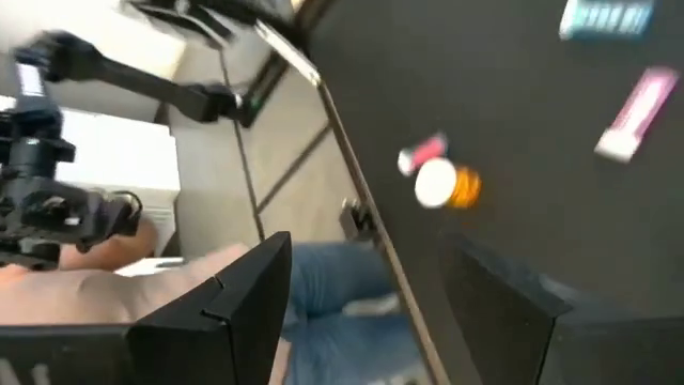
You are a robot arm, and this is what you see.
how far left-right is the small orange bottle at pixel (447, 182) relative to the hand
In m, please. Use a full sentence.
To line the gripper up with the small orange bottle at pixel (447, 182), it needs to move 0.101 meters to the right.
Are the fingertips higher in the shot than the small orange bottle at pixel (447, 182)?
No.
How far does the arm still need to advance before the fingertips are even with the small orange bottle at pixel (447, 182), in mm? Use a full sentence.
The fingertips would draw even with the small orange bottle at pixel (447, 182) after a forward move of 248 millimeters.
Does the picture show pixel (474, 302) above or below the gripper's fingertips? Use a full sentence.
Pixel (474, 302) appears below the gripper's fingertips in the picture.
